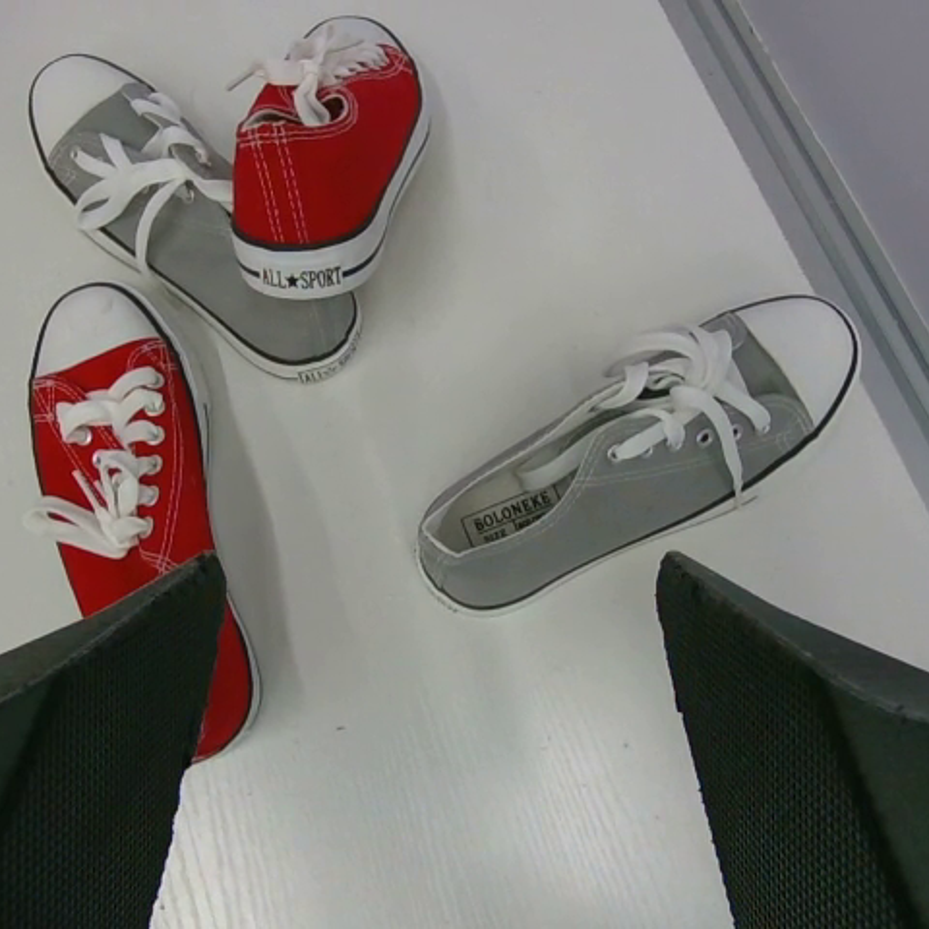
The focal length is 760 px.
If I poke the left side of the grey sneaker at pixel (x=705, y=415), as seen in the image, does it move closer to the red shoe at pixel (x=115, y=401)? no
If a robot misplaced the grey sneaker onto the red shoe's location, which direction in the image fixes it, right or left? right
